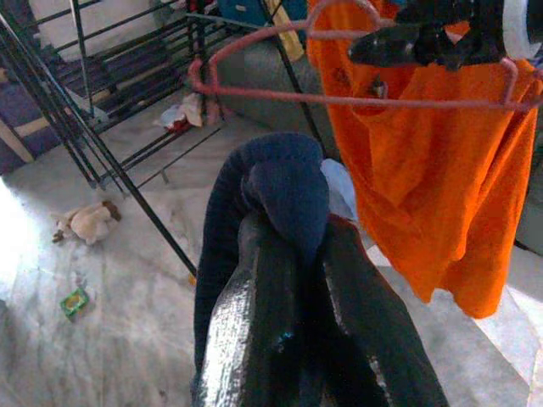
depth margin the spot at <350, 79> over the spot at <235, 193> (centimetres)	39.9
viewer distance to the spot at <165, 326> (centimetres)	88.9
depth at the spot at <112, 292> (centimetres)	98.3
true distance the spot at <402, 199> to the spot at <112, 292> (centimetres)	85.2
range the spot at <235, 193> to the spot at <383, 201> (centimetres)	50.2
